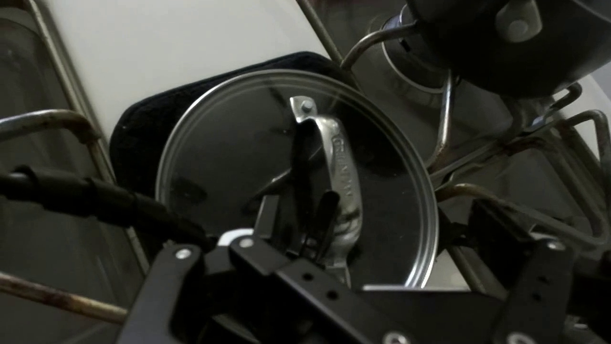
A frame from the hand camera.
(1) What's the spatial distance between the spot at pixel (380, 235) and the spot at pixel (176, 24) in mm? Digits only.
Solution: 193
(2) Does the spot at pixel (91, 16) fall at a range of less than 280mm from the camera? Yes or no?
Solution: Yes.
(3) Give me the range from the camera to the spot at pixel (380, 235). In mm, please. Digits only.
Solution: 214
(4) Which of these two is further from the camera: the spot at pixel (176, 24), the spot at pixel (536, 22)?
Solution: spot at pixel (176, 24)
(5) I need the actual distance from the spot at pixel (387, 117) to the spot at pixel (91, 16), not the on-screen one. In mm, please. Digits only.
Solution: 200
(6) dist the spot at pixel (574, 191) to the spot at pixel (536, 22) in mm? Digits only.
Solution: 141
